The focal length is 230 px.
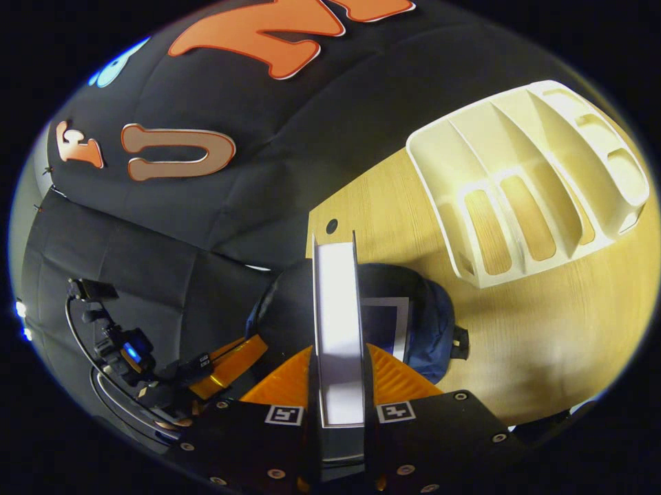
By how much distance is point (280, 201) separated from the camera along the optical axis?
0.727m

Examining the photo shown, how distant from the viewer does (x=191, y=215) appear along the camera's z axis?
64.2 centimetres

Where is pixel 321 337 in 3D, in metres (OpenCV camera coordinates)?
(-0.006, 0.067, 0.135)

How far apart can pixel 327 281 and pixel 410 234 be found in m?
0.357

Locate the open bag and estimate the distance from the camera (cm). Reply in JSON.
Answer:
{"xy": [426, 323], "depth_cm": 32.3}

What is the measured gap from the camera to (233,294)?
2.703ft

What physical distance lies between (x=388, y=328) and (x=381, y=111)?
514 millimetres

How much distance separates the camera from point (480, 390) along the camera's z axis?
22.5cm

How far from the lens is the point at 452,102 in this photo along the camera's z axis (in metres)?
0.362

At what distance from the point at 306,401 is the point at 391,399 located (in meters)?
0.038

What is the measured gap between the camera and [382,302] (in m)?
0.381

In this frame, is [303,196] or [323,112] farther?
[303,196]

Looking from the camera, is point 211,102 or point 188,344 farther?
point 188,344

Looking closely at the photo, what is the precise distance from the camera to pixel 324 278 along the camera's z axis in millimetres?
157

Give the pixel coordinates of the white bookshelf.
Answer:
(530, 185)

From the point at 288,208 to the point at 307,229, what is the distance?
5.26 inches

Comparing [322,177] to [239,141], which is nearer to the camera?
[239,141]

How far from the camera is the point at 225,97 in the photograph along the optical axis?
303 millimetres

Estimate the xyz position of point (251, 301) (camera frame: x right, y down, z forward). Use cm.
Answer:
(-33.1, 25.6, 86.6)
